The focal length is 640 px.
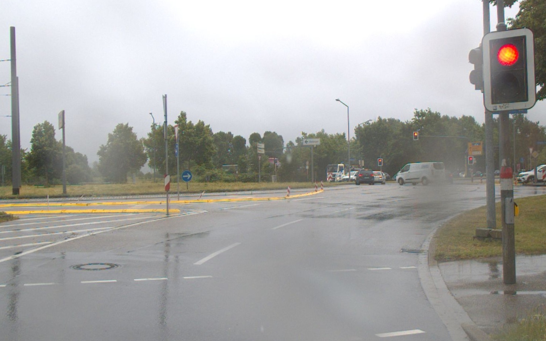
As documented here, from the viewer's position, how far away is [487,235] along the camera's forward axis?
12.5 metres

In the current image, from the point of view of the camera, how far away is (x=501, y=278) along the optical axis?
879cm

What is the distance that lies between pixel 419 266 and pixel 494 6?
405 cm

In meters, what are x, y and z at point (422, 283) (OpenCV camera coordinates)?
(2.07, 1.48, 8.84)

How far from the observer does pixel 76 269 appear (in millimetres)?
9797

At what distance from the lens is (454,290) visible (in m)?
8.21

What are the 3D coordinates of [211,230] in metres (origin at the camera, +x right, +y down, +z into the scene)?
(-1.99, 1.86, 20.83)

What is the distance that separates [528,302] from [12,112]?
3199cm

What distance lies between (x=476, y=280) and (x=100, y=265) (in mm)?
5590

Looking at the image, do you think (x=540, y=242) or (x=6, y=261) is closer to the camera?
(x=6, y=261)

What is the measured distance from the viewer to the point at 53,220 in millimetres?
18064

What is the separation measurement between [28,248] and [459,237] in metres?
8.47

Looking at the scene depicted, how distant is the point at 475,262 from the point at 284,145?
35046 millimetres

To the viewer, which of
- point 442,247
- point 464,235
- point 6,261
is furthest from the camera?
point 464,235

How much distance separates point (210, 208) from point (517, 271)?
15.6m

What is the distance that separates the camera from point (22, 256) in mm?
11283

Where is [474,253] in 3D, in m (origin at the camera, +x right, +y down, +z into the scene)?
(3.48, 1.36, 11.08)

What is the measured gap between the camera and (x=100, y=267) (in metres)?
9.78

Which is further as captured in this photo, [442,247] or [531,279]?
[442,247]

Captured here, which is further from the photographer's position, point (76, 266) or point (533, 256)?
point (533, 256)

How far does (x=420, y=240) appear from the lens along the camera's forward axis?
45.3 feet

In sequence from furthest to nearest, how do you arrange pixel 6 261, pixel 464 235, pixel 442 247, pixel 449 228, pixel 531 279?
pixel 449 228, pixel 464 235, pixel 442 247, pixel 6 261, pixel 531 279

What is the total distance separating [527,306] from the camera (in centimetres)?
701
